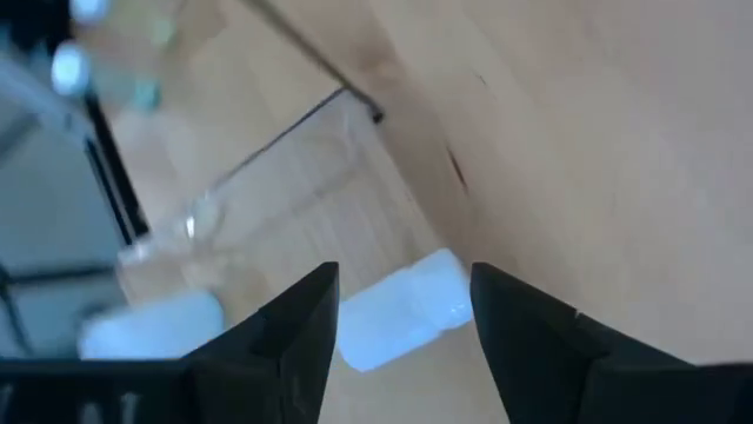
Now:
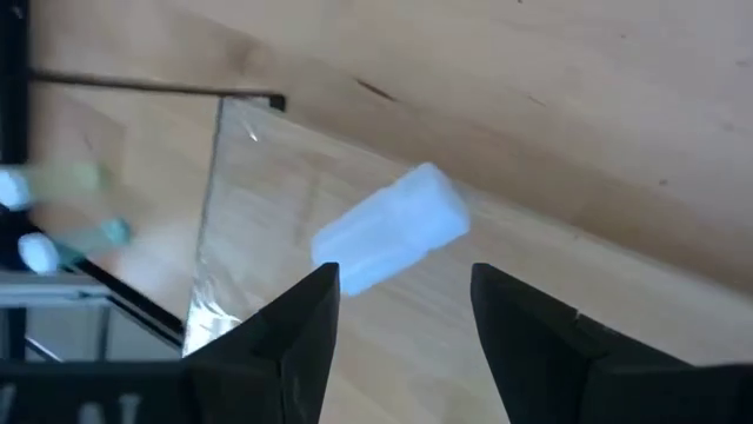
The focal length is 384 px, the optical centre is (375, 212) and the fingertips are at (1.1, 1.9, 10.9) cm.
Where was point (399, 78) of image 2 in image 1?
[482, 175]
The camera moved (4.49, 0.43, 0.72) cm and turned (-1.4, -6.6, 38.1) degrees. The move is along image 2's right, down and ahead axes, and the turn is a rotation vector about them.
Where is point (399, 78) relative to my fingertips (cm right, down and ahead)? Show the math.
Same point in image 1: (482, 175)
Lens distortion: small
Without the rotation = (482, 175) rotated by (1.4, 6.6, -38.1) degrees = (477, 90)
Parallax in x = 477 - 399 = 78 px
Pixels from centre = 477 - 375 = 102 px
Depth = (focal length · move right - pixels from centre · move ahead) / parallax = (384 · 4.49 - 102 · 0.72) / 78 = (1724.16 - 73.44) / 78 = 1650.72 / 78 = 21.2 cm
Right of the camera = (x - centre x) · depth / focal length = (399 - 375) · 21.2 / 384 = 1.3 cm
Down from the camera = (y - centre y) · depth / focal length = (78 - 212) · 21.2 / 384 = -7.4 cm
From the fingertips = (right, down, depth) - fingertips = (1.3, -7.4, 21.2) - (1.1, 1.9, 10.9) = (0.2, -9.3, 10.3) cm
Between the fingers? no
